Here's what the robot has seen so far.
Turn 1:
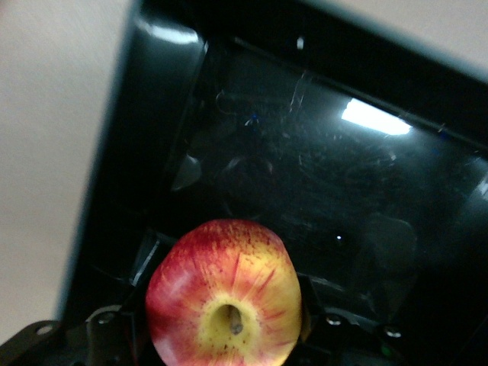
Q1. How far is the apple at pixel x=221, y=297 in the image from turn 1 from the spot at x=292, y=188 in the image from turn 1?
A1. 12.6 cm

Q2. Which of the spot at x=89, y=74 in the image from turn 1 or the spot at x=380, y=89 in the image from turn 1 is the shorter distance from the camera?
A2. The spot at x=380, y=89 in the image from turn 1

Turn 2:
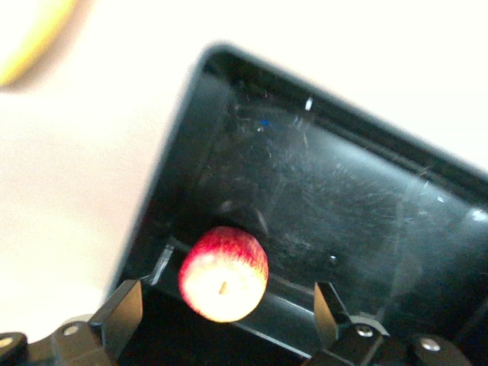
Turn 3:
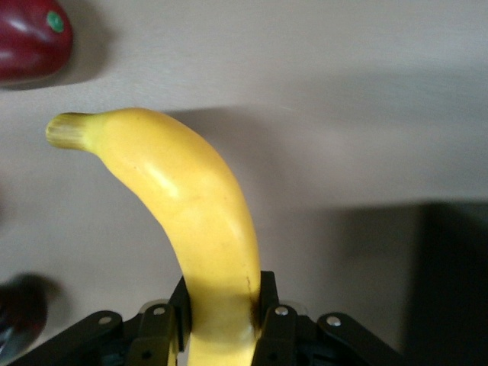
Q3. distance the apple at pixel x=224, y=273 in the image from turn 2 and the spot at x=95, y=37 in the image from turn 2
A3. 22.7 cm

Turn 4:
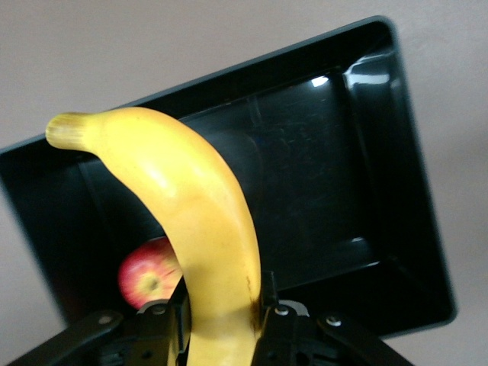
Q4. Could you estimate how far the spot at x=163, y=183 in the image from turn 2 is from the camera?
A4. 18.6 cm

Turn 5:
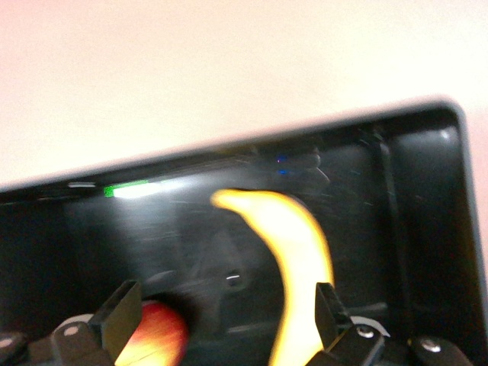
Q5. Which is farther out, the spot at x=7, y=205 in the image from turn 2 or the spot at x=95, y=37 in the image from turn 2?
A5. The spot at x=7, y=205 in the image from turn 2

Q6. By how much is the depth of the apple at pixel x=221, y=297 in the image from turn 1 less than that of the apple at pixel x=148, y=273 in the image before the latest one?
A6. 15.8 cm

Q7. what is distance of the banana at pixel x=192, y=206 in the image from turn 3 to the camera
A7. 11.8 cm

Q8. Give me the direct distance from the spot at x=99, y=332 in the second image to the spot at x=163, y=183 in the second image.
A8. 9.4 cm

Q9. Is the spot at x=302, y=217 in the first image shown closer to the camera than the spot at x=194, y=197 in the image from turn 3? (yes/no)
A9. No

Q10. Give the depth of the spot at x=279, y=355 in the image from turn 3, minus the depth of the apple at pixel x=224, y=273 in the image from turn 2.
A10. -13.6 cm

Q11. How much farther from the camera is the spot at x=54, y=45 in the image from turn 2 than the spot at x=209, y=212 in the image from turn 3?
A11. 13.8 cm

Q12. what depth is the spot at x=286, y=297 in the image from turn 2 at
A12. 29.4 cm

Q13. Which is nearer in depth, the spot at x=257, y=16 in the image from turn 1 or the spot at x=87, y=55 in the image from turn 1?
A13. The spot at x=257, y=16 in the image from turn 1

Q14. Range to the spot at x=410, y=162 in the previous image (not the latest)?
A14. 23.9 cm

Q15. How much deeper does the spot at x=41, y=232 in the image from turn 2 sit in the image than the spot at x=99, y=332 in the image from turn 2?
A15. 19.1 cm

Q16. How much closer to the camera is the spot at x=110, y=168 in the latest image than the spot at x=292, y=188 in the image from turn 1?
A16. 4.3 cm

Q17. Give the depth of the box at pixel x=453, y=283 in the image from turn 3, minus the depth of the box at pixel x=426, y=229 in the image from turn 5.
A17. -5.6 cm

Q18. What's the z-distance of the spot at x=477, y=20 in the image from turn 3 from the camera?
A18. 16.0 cm

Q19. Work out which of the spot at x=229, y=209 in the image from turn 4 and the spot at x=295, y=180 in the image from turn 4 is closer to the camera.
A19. The spot at x=229, y=209 in the image from turn 4

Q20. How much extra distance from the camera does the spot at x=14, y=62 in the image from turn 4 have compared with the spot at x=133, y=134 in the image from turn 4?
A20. 19.5 cm

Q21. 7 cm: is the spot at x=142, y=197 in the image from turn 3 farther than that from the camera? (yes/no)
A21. Yes

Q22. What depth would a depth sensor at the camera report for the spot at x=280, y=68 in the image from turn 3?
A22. 17.8 cm

